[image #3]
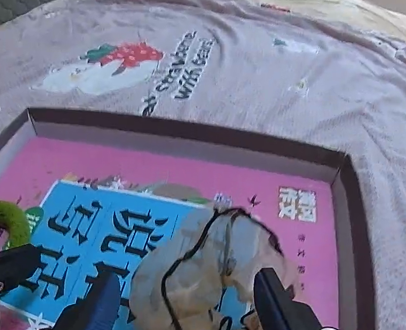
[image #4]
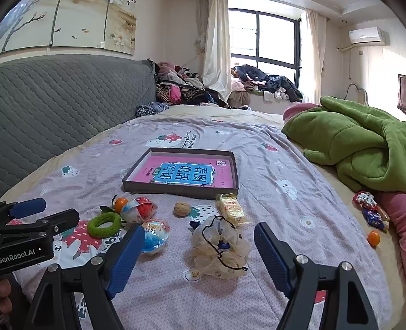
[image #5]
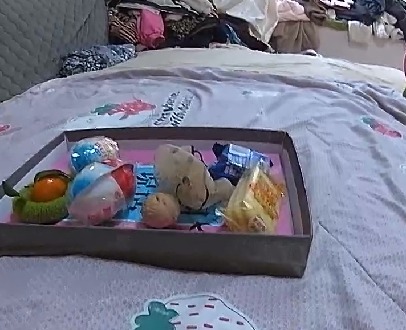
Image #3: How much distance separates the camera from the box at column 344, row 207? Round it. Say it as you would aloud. twenty-two centimetres
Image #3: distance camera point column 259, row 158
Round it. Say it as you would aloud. twenty-five centimetres
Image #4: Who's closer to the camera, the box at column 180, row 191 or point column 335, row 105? the box at column 180, row 191
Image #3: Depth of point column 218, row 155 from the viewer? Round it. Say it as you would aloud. twenty-six centimetres
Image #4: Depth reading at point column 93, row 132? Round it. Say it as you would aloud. ninety centimetres
